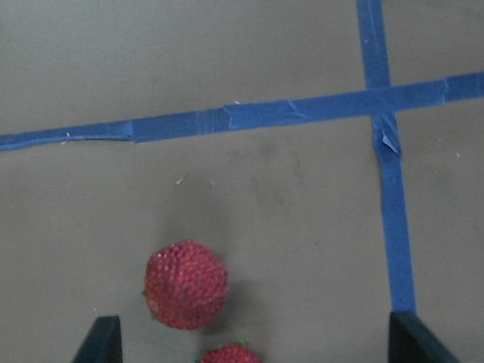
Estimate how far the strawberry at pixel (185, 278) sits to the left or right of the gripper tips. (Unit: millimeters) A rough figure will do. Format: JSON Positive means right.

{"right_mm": -23}

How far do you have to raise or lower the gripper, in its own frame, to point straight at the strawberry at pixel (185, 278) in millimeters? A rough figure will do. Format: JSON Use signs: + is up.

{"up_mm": 19}

